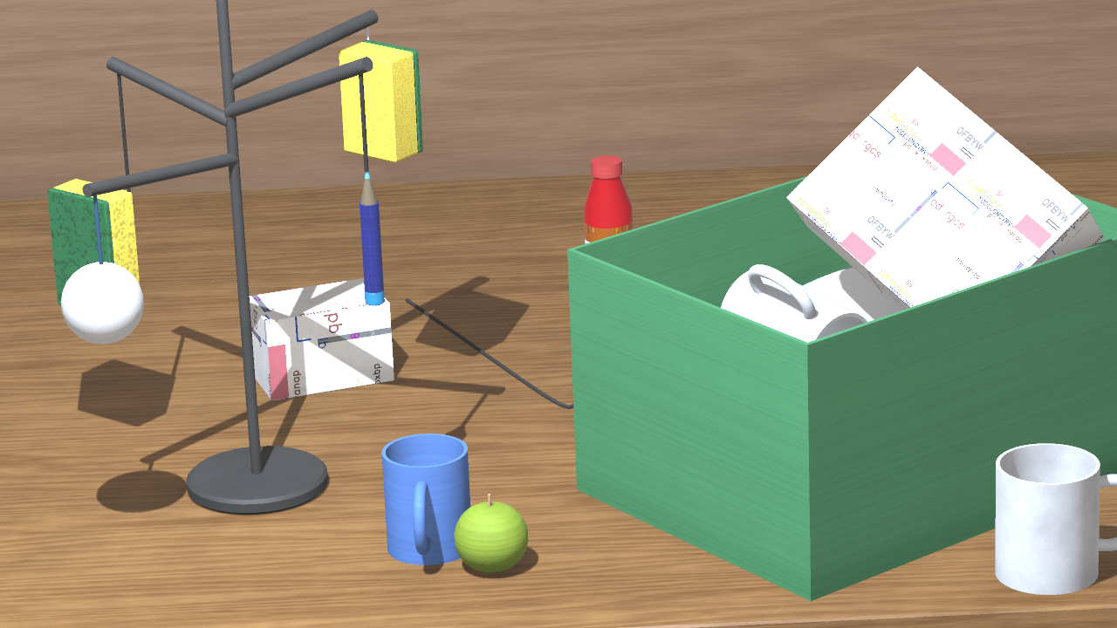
| the marker at <371, 245> observed depth (meters) | 3.0 |
| the box at <319, 340> camera depth (meters) | 3.3 |
| which farther the ball at <102, 303> vs the spot at pixel <31, 224> | spot at pixel <31, 224> |
| the spot at pixel <69, 424> depth (meters) | 3.3 |
| the spot at pixel <1062, 372> range from camera (meters) | 3.0 |
